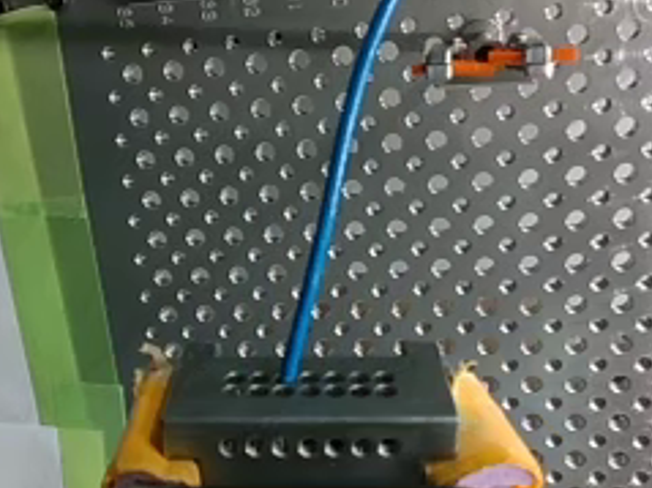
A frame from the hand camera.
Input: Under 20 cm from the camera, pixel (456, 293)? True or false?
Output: false
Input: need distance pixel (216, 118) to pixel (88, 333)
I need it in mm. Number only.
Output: 135
